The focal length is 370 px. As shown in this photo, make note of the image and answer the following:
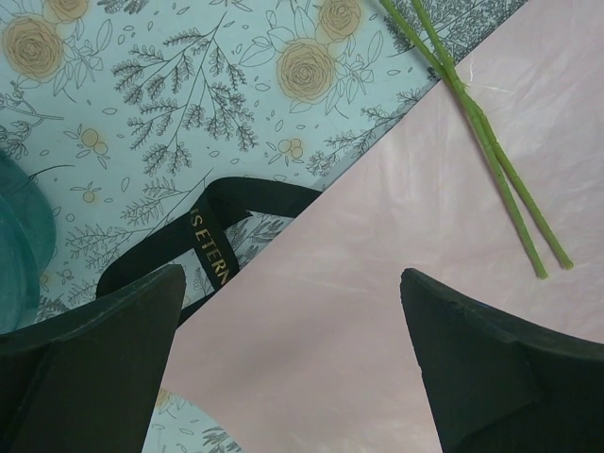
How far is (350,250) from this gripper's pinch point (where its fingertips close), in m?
0.13

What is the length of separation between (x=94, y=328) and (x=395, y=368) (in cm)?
27.3

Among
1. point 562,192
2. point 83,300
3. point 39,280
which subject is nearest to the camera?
point 39,280

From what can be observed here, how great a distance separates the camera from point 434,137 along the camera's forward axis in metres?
0.25

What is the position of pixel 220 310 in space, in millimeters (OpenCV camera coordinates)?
(-55, 60, 276)

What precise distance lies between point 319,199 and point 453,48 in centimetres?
13.5

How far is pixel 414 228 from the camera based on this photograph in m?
0.27

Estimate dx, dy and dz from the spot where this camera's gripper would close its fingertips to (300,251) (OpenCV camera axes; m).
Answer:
(0.006, -0.003, 0.118)

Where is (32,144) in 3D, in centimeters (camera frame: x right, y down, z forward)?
(-18.5, -6.0, 25.9)

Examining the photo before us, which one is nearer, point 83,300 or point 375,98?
point 375,98

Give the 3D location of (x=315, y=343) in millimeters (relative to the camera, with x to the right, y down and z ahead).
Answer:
(17, 91, 295)

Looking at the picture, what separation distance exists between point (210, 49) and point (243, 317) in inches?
7.52

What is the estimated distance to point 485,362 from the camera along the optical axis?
84mm

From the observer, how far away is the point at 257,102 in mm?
253

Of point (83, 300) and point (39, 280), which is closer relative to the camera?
point (39, 280)

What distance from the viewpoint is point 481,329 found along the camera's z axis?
0.280 feet

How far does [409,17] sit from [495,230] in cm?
16.2

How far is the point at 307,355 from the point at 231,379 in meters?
0.07

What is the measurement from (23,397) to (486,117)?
279mm

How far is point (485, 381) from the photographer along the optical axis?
3.30 inches

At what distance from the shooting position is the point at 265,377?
0.998 ft

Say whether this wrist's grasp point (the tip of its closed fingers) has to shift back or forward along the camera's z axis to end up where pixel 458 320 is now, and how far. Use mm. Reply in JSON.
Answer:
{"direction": "back", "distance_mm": 52}

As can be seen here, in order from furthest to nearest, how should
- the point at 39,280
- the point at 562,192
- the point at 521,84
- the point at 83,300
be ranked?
the point at 83,300 → the point at 562,192 → the point at 521,84 → the point at 39,280

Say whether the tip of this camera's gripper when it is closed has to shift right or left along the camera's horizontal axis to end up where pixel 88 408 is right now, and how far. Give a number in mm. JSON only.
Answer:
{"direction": "left", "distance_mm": 45}

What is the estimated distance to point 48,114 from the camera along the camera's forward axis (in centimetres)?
25.4

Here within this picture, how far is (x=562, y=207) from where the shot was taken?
10.67 inches
